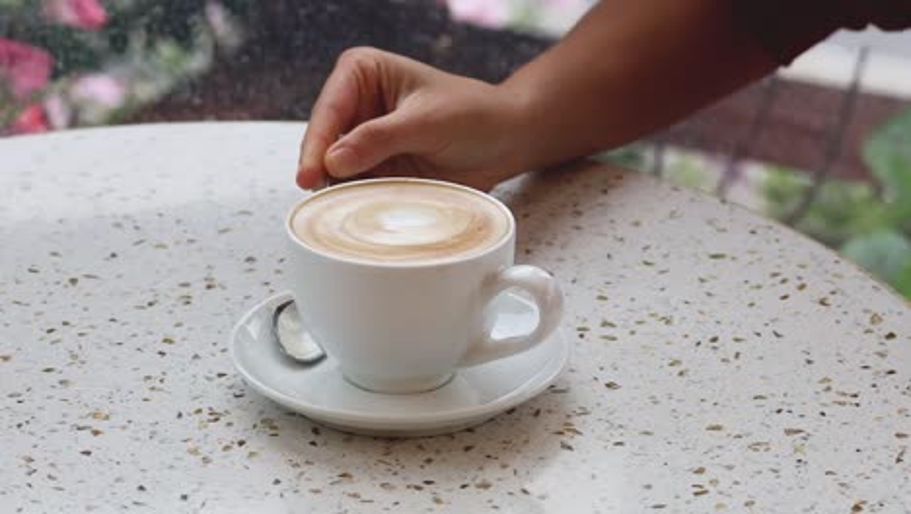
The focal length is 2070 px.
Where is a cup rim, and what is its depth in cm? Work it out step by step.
Position in the image: (394, 263)
Endpoints: (285, 226), (514, 228)
Size in the image = sqrt((514 - 285)**2 + (228 - 226)**2) = 229 px
True size ~ 9.9 cm
Depth = focal length * true size / size in the image = 2070 * 9.9 / 229 = 89.5 cm
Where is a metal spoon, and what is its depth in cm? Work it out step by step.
Position in the image: (294, 335)
Endpoints: (277, 308), (312, 363)
Size in the image = sqrt((312 - 277)**2 + (363 - 308)**2) = 65 px
True size ~ 2.9 cm
Depth = focal length * true size / size in the image = 2070 * 2.9 / 65 = 92.4 cm
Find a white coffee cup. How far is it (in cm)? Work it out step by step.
Position in the image: (413, 306)
Endpoints: (296, 304), (561, 310)
Size in the image = sqrt((561 - 296)**2 + (310 - 304)**2) = 265 px
True size ~ 11.2 cm
Depth = focal length * true size / size in the image = 2070 * 11.2 / 265 = 87.5 cm
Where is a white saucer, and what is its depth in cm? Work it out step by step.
Position in the image: (396, 411)
Endpoints: (244, 376), (551, 380)
Size in the image = sqrt((551 - 244)**2 + (380 - 376)**2) = 307 px
True size ~ 13.3 cm
Depth = focal length * true size / size in the image = 2070 * 13.3 / 307 = 89.7 cm
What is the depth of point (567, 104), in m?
1.166
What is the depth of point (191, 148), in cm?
118.1
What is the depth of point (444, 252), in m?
0.870
